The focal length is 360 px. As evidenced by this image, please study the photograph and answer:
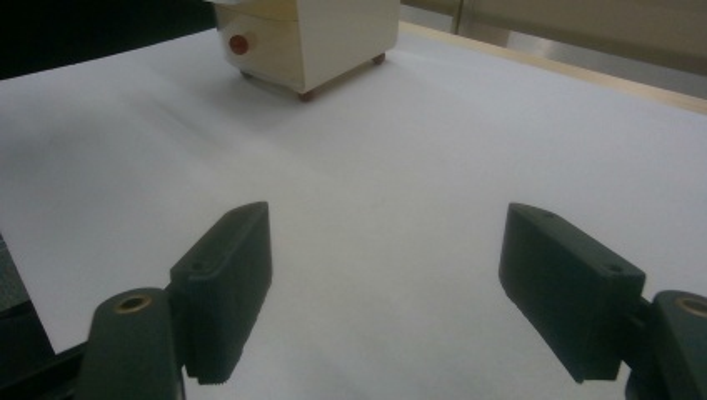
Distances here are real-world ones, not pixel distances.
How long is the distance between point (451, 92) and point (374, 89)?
80mm

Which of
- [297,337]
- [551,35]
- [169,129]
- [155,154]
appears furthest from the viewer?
[551,35]

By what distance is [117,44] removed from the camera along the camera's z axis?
0.509m

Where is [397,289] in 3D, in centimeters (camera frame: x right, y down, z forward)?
(2.5, 5.0, 20.2)

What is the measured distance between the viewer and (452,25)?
5.726 ft

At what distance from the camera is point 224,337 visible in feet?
0.228

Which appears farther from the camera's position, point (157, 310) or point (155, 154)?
point (155, 154)

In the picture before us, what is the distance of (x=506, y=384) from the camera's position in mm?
163

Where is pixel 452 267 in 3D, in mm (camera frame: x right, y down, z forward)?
(59, 40, 212)

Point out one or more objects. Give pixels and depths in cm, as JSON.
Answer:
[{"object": "box", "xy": [319, 37], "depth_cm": 33.0}]

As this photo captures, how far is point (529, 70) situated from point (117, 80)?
0.471 metres

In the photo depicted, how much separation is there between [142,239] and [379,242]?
0.151 meters

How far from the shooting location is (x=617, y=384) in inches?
6.37

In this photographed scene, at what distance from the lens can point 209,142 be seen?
31.3cm

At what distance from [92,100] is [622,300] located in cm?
45.6

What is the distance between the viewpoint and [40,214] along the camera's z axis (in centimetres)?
24.8

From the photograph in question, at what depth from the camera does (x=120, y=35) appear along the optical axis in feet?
1.665

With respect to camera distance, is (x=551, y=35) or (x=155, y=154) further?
(x=551, y=35)
